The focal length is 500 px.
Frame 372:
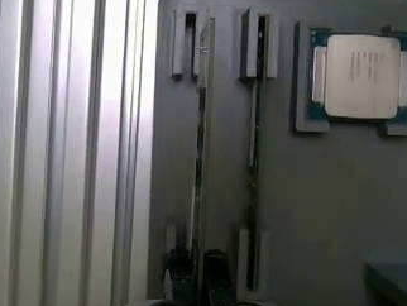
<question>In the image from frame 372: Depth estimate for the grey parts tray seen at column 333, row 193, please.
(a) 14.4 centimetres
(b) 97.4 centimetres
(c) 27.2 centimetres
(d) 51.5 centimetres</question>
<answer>c</answer>
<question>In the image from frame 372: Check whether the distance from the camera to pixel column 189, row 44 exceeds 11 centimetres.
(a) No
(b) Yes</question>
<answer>b</answer>
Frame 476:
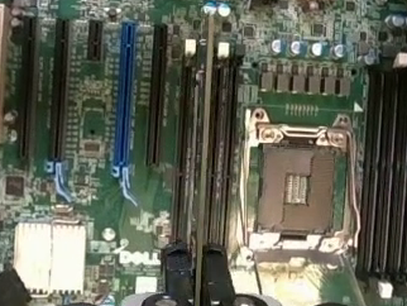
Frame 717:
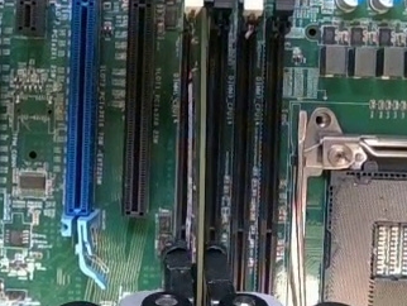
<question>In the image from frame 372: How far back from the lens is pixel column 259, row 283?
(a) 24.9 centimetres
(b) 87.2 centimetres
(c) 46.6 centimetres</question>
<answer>a</answer>
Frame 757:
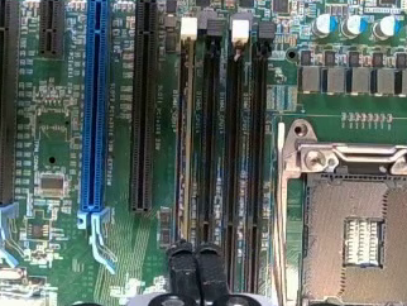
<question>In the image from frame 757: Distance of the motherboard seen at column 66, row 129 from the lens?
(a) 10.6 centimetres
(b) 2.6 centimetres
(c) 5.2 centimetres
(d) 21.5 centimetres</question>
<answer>d</answer>
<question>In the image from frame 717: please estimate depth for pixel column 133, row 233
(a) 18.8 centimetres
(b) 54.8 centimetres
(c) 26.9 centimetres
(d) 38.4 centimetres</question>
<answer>a</answer>
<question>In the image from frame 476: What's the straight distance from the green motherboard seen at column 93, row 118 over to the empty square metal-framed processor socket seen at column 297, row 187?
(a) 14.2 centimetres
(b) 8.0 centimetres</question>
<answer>a</answer>
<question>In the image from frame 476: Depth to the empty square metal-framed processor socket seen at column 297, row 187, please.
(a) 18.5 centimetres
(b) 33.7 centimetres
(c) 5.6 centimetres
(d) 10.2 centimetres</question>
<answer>b</answer>
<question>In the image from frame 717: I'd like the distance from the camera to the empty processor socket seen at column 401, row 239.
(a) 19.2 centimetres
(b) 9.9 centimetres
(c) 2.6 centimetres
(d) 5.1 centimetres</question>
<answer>a</answer>
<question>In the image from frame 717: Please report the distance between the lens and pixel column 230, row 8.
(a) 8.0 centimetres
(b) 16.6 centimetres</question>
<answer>b</answer>
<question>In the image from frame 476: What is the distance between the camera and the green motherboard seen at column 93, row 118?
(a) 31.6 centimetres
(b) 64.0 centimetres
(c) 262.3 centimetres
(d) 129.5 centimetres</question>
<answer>a</answer>
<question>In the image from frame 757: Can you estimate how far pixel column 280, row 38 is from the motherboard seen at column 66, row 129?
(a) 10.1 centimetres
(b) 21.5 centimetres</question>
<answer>a</answer>
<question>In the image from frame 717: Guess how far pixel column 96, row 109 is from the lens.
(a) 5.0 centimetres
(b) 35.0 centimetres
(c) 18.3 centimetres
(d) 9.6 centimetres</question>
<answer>c</answer>
